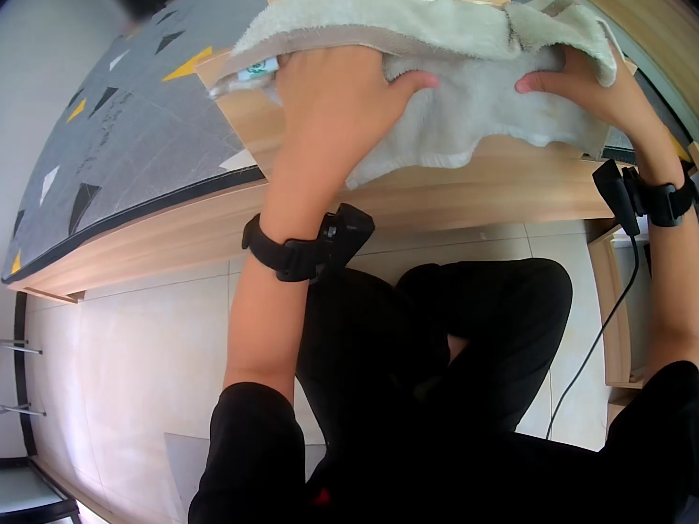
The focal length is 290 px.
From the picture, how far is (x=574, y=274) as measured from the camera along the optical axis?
590mm

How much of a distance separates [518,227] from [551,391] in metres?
0.423

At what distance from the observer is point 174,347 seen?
2.348ft

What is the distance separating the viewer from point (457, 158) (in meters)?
0.240

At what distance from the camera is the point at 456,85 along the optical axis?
18.6cm

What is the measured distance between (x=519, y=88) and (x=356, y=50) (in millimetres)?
153

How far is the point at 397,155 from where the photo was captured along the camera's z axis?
282 mm

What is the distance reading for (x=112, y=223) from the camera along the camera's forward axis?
331mm

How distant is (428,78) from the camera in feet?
0.607

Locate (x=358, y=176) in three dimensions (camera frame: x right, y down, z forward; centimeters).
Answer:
(1.0, -9.3, 30.4)

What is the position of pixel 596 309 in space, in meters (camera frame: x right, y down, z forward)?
(0.662, 0.110, 0.559)

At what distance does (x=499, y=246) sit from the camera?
2.086 ft

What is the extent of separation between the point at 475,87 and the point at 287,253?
0.195 m

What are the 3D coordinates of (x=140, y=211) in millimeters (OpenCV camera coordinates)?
(-298, -79, 334)

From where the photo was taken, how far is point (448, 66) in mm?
174
